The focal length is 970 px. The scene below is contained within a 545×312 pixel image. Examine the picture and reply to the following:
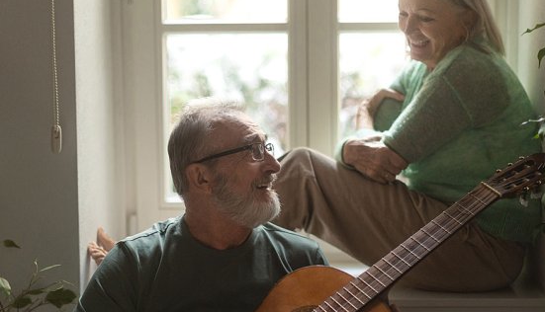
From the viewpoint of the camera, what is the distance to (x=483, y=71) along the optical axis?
247cm

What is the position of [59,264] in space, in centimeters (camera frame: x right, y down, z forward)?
(-54, 28, 251)

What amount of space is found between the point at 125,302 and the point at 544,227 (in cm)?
100

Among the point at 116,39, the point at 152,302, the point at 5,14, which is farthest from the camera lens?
the point at 116,39

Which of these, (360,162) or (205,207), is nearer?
(205,207)

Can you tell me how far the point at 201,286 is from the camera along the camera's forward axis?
6.63ft

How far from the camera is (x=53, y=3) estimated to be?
8.02ft

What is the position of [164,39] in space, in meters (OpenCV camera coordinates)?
(-0.33, -0.35, 2.96)

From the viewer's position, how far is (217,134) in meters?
2.06

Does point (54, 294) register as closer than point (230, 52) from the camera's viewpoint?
Yes

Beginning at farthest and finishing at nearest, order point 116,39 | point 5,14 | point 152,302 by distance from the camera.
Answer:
point 116,39 > point 5,14 > point 152,302

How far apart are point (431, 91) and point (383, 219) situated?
364 millimetres

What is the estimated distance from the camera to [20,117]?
2482 mm

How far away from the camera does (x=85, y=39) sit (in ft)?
8.45

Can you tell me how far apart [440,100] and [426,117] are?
57 millimetres

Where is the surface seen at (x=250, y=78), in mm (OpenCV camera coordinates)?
(-66, -236, 2968)

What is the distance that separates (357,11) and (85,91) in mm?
872

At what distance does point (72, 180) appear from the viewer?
2.49m

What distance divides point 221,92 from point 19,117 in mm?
712

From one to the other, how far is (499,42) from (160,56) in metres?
1.01

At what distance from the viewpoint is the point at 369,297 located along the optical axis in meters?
1.92

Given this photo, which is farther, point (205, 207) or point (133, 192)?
point (133, 192)

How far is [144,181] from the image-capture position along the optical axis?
9.85 feet
